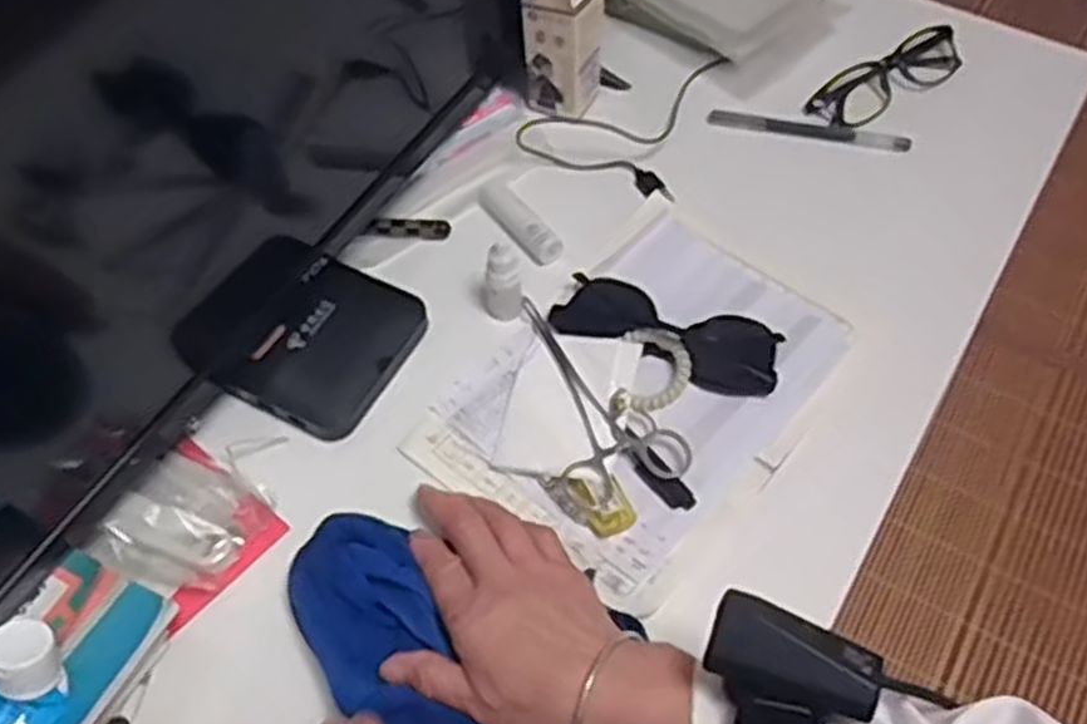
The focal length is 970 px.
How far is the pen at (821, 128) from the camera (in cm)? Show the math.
Opposite edges: (707, 115), (911, 145)
Physical size across the line of sight ≈ 14.7 cm
Size in the image = sqrt((911 - 707)^2 + (145 - 115)^2) = 206 px
Distance from the camera = focal length * physical size / size in the image = 970 * 14.7 / 206 = 69.2 cm
